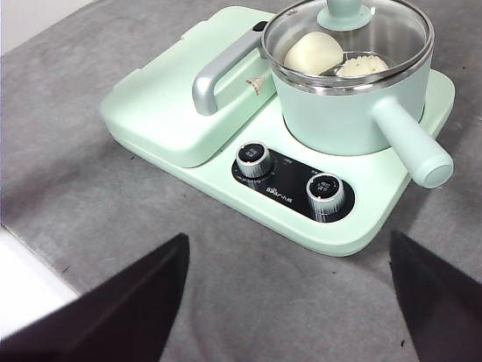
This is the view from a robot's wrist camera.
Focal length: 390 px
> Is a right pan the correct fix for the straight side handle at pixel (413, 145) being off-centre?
yes
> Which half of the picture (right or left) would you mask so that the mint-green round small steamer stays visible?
left
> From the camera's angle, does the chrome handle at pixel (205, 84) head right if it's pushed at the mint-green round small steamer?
yes
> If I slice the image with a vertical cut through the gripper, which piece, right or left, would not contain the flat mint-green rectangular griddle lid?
right
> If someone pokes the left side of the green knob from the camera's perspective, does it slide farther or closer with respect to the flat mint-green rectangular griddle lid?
farther
